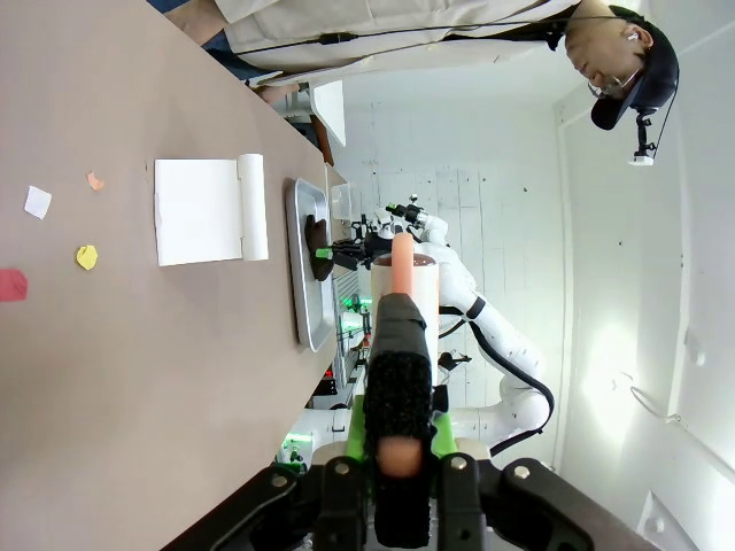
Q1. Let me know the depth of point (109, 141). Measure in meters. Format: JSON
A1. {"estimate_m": 0.28}

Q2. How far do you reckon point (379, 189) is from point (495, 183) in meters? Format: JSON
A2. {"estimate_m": 1.12}

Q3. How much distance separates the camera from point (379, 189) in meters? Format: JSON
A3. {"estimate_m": 3.97}

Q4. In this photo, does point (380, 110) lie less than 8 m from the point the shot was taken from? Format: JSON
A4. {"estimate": true}

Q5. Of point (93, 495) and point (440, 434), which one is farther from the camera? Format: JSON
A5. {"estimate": "point (93, 495)"}

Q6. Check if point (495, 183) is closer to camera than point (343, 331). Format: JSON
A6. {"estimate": false}

